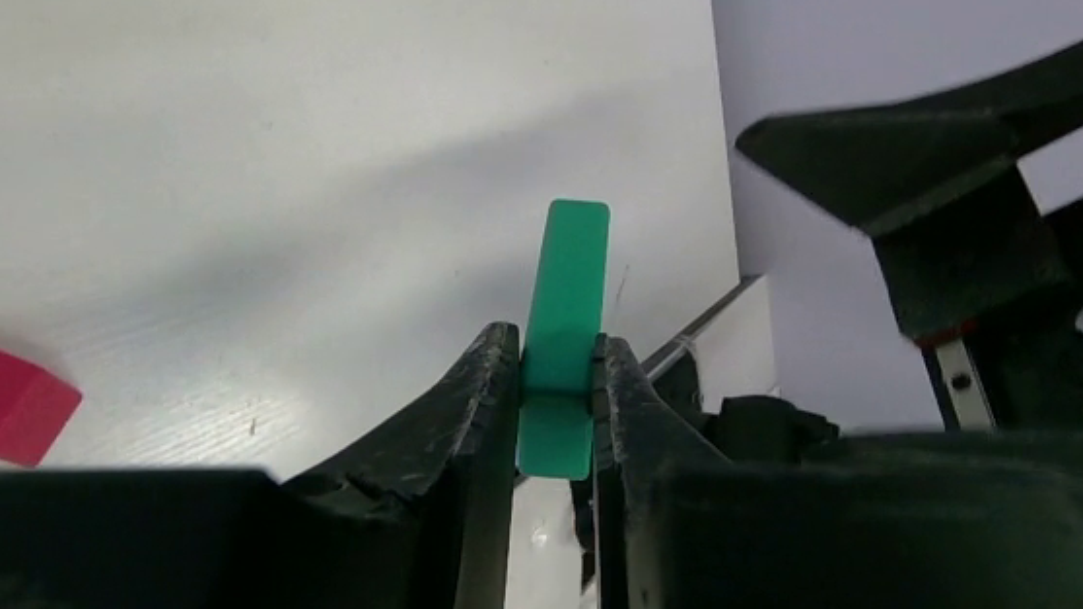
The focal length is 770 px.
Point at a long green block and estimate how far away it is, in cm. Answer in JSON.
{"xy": [568, 302], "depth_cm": 16.2}
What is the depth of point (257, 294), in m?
0.34
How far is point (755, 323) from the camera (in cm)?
81.4
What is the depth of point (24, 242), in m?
0.26
